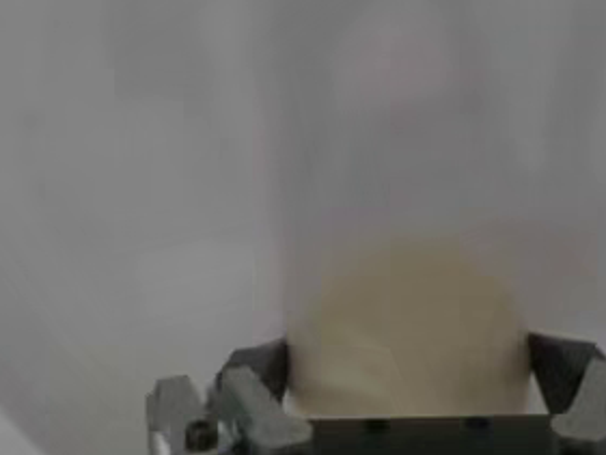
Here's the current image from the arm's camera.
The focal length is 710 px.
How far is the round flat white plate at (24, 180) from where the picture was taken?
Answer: Roughly 22.0 centimetres
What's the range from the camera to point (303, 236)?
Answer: Roughly 23.8 centimetres
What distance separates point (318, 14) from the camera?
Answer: Roughly 23.0 centimetres
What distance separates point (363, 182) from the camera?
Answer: Roughly 23.7 centimetres
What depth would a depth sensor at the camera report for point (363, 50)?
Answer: Roughly 23.2 centimetres
